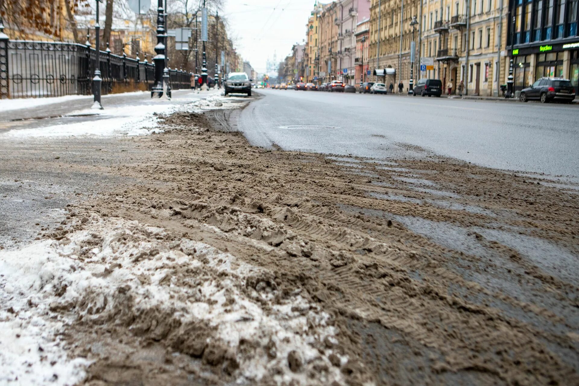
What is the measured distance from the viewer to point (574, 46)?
39594 millimetres

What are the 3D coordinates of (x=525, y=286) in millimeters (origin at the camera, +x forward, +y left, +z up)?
(2641, -1080, -429)

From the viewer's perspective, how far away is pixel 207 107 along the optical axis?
70.4 feet

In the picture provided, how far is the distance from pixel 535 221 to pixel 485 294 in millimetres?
1535

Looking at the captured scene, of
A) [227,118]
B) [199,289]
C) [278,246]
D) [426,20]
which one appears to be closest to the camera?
[199,289]

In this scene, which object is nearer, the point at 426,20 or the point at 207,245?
the point at 207,245

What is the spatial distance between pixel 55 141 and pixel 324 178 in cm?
545

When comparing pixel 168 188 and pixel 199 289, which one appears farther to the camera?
pixel 168 188

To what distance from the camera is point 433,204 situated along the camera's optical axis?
441 centimetres

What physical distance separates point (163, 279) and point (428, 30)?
242 feet

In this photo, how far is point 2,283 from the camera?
2.86 meters

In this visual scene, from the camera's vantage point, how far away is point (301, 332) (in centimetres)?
217

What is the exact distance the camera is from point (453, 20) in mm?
59344

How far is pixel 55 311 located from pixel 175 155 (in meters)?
4.83

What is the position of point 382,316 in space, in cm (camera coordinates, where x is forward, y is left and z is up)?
(233, -37, -50)

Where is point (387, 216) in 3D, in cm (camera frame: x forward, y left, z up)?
(397, -68, -17)

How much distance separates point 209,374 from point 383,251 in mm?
1449

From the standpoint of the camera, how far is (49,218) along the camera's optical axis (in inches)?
161

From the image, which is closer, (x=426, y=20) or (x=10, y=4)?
(x=10, y=4)

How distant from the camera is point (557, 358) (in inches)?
78.0

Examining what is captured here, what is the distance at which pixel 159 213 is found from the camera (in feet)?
13.3

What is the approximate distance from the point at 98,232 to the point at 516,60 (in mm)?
49960

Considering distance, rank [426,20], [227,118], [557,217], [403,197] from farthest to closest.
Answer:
[426,20] > [227,118] > [403,197] > [557,217]
